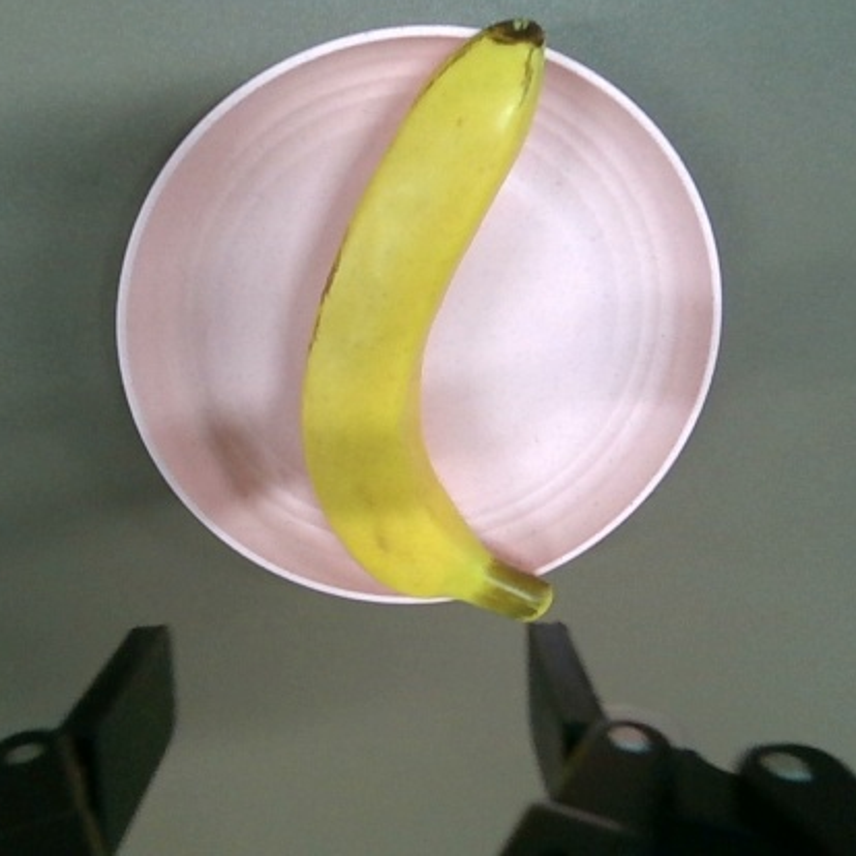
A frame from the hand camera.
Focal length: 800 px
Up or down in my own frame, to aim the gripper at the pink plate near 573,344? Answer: Up
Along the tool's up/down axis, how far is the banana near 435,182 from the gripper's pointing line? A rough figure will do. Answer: 10 cm up
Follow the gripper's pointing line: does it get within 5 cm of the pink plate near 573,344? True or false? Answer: False
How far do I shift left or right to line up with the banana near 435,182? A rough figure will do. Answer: 2 cm to the right
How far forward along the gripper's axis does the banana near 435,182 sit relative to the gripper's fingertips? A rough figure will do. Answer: 7 cm
